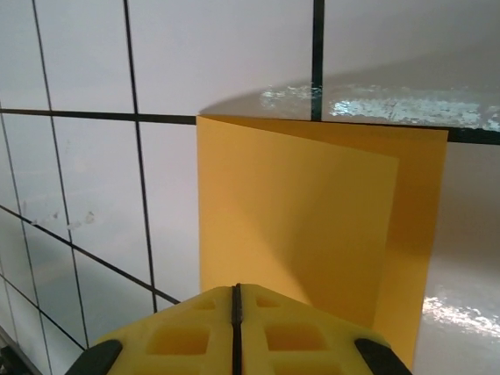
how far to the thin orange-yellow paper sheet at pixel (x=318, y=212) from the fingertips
1.6 inches
